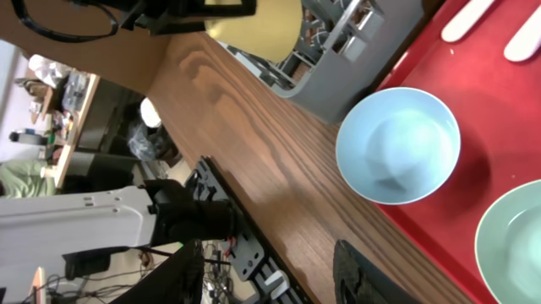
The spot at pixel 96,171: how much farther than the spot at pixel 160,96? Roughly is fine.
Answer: 167 cm
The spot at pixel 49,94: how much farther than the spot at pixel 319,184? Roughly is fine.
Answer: 143 cm
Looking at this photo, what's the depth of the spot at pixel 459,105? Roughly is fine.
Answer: 28 cm
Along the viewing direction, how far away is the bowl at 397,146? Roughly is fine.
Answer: 31 cm
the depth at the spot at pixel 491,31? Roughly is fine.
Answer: 27 cm
